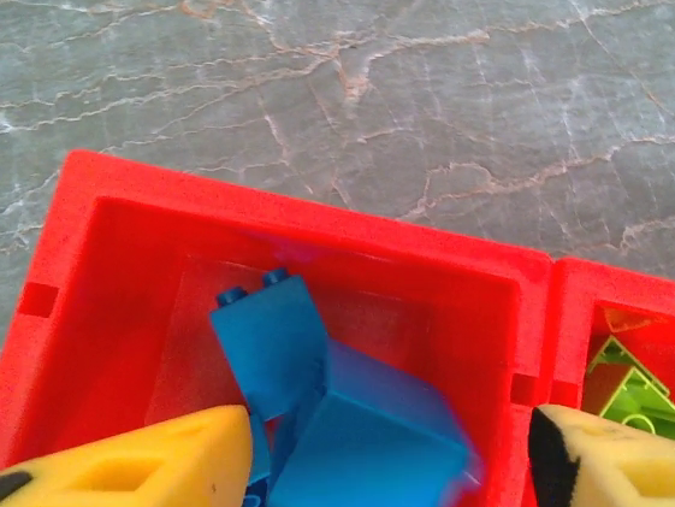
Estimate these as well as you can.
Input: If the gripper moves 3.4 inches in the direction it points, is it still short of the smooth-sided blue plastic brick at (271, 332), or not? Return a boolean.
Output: false
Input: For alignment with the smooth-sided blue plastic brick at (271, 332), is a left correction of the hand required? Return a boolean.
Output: true
